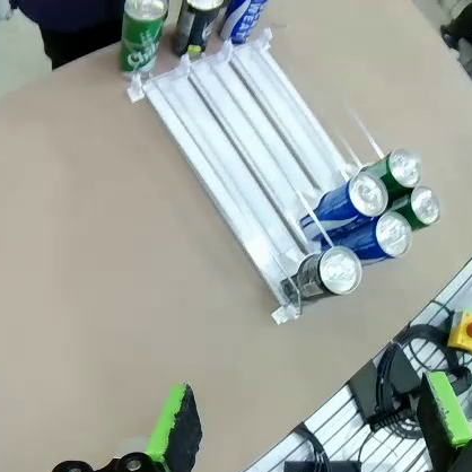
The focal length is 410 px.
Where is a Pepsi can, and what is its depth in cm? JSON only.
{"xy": [382, 239], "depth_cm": 44.6}
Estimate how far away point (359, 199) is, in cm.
44.4
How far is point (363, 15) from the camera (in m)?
0.701
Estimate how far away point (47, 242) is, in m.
0.441
